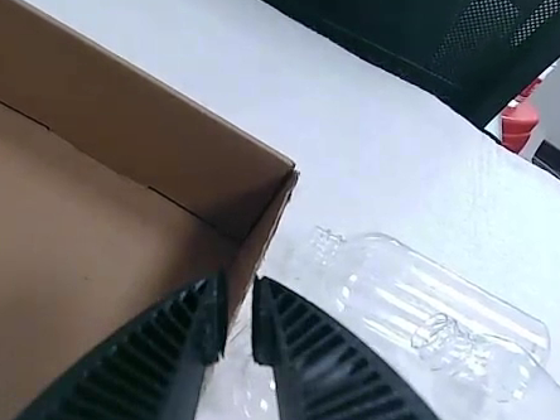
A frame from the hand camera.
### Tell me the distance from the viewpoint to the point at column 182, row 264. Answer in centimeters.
I'd say 24.4 centimeters.

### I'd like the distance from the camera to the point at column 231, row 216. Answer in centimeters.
Its depth is about 25.7 centimeters.

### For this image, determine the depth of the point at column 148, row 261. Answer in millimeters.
Roughly 238 millimeters.

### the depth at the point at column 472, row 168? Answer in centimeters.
40.3 centimeters or so.

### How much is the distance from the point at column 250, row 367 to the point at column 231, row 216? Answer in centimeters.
Roughly 6.7 centimeters.

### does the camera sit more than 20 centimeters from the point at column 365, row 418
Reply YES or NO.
NO

